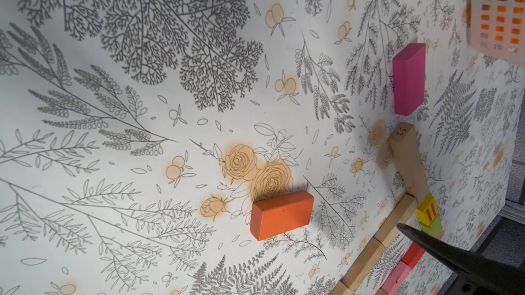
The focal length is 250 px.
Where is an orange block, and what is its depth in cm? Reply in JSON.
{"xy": [281, 213], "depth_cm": 21.8}
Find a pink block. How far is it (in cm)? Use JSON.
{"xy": [408, 62], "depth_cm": 23.1}
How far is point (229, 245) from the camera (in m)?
0.22
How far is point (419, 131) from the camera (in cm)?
31.8
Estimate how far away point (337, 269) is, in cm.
34.1
